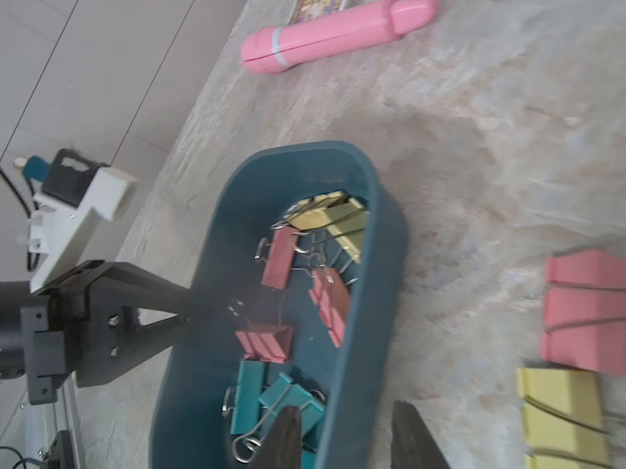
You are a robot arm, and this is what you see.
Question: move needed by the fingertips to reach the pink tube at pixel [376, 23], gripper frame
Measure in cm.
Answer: Right: 2.3 cm, up: 9.5 cm and forward: 27.4 cm

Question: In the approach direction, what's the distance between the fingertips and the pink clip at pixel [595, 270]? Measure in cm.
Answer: 7.1 cm

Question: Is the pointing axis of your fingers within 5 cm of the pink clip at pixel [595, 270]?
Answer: No

